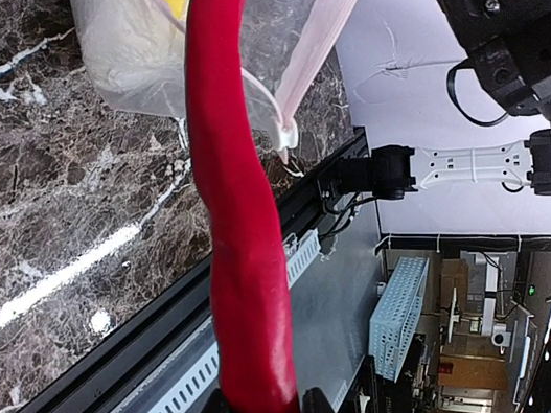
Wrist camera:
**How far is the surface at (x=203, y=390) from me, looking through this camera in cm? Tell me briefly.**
The camera is 34.5cm from the surface at (x=203, y=390).

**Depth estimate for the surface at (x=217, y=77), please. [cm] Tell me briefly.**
The surface at (x=217, y=77) sits about 9.1cm away.

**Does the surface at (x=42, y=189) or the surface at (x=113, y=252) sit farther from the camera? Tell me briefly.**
That's the surface at (x=113, y=252).

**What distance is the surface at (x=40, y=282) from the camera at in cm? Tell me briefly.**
Estimated at 21.0cm.

